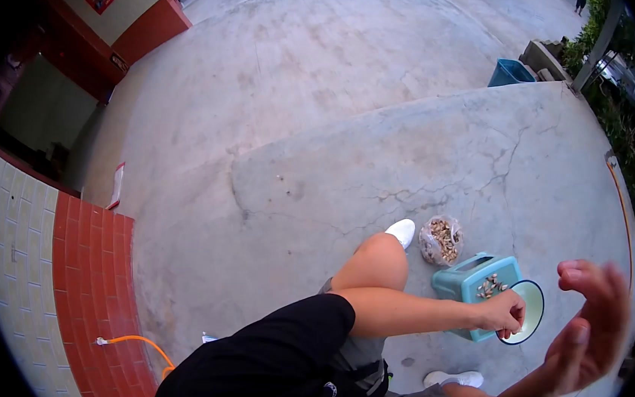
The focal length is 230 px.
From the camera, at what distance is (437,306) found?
301mm

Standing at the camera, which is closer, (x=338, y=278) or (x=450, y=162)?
(x=338, y=278)

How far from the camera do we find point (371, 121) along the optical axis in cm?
109.8

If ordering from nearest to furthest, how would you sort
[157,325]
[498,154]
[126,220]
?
[498,154] → [157,325] → [126,220]

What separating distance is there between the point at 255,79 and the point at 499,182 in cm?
199.4

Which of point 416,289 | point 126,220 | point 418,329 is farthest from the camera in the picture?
point 126,220

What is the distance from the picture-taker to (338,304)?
0.315m

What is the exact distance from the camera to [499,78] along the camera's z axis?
1.163m

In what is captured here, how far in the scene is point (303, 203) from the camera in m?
1.051

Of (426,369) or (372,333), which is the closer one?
(372,333)

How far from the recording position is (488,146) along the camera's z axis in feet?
3.002

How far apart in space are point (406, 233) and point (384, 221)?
0.116 metres

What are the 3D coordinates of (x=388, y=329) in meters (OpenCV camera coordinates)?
(0.114, 0.216, 0.325)

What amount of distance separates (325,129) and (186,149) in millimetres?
1166

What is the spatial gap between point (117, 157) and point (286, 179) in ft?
7.514

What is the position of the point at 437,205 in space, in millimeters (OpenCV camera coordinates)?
(505, 33, 887)

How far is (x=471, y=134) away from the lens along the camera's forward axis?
3.135 feet

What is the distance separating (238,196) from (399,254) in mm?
939

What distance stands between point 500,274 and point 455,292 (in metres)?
0.159

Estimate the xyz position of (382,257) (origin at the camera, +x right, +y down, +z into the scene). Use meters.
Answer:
(0.114, 0.105, 0.393)

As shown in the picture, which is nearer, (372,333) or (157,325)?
(372,333)

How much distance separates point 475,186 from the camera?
86.6cm

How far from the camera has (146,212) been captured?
1.402 meters
